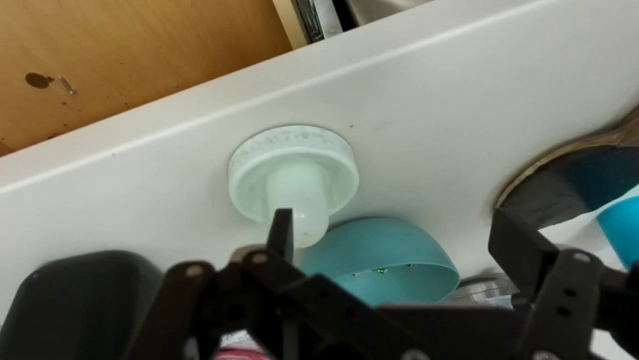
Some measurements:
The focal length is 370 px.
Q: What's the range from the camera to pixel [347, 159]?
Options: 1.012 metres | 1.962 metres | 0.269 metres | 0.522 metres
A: 0.269 metres
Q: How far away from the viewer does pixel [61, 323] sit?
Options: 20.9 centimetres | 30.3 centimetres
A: 30.3 centimetres
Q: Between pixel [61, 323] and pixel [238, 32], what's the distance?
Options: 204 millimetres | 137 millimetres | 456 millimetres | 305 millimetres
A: 305 millimetres
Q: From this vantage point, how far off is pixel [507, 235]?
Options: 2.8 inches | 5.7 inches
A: 5.7 inches
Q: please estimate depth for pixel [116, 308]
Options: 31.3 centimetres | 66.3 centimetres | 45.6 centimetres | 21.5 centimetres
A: 31.3 centimetres
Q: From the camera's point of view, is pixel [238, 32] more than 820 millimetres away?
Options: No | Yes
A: No
